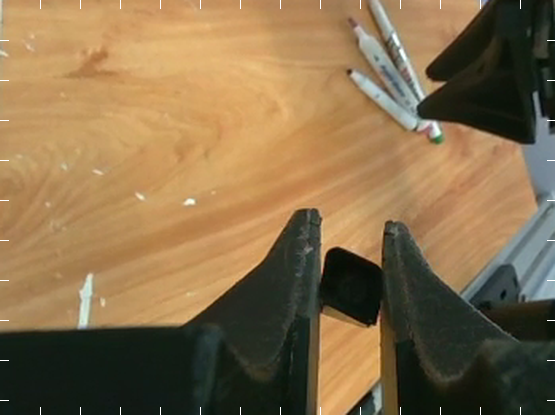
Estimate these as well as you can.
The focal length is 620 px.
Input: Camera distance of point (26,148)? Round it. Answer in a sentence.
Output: The distance between the camera and point (26,148) comes out to 23 cm.
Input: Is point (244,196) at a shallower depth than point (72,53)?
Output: No.
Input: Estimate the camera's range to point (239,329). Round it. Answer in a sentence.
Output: Measured from the camera, point (239,329) is 8 cm away.
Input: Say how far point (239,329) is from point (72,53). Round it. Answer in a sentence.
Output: The direct distance between point (239,329) and point (72,53) works out to 20 cm.
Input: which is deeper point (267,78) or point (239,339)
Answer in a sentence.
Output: Of point (267,78) and point (239,339), the more remote from the camera is point (267,78).
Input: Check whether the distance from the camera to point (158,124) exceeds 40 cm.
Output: No.
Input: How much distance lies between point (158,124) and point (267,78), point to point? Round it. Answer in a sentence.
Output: The vector from point (158,124) to point (267,78) has a length of 9 cm.
